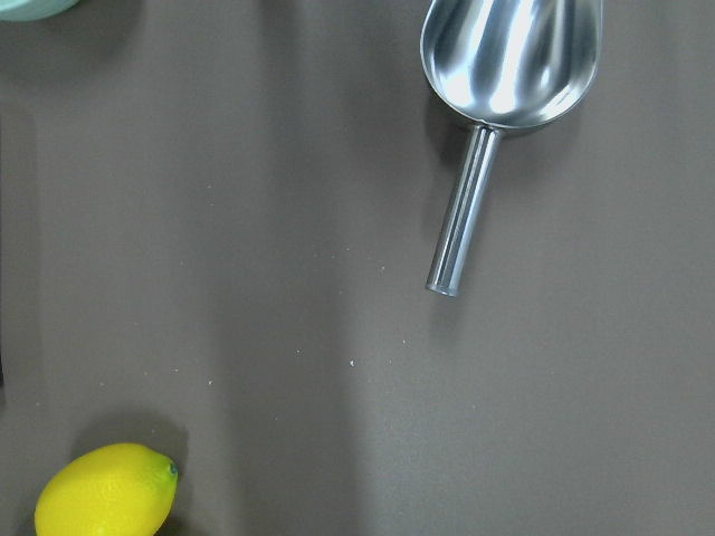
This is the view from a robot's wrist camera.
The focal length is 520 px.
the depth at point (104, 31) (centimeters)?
34.5 centimeters
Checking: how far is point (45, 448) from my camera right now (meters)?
0.363 meters
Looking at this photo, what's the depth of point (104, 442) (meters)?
0.359 meters
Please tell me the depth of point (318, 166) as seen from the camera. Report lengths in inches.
13.3 inches
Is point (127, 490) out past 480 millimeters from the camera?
no
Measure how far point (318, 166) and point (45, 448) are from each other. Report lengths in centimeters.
27.6 centimeters
